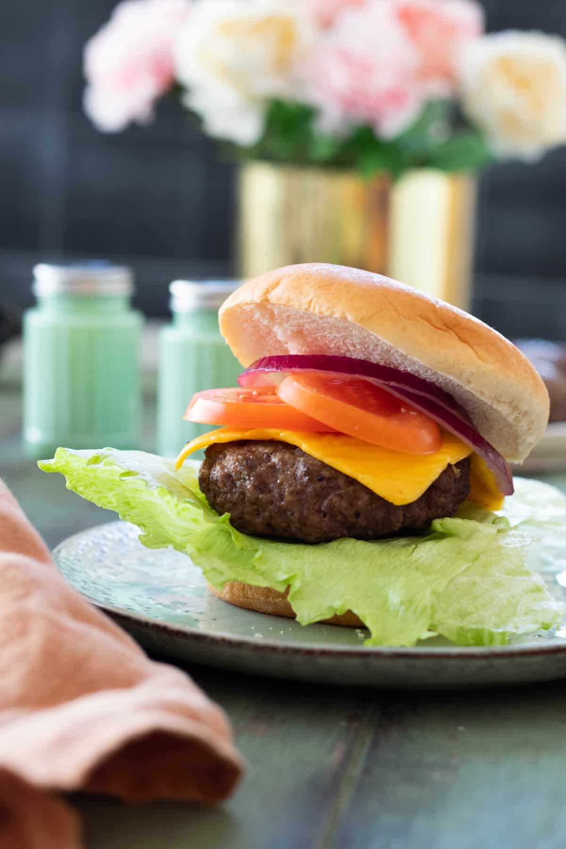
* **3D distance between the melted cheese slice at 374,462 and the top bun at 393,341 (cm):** 4.1
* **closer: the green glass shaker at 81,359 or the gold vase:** green glass shaker
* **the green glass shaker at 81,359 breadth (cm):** 5.4
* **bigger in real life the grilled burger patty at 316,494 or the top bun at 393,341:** top bun
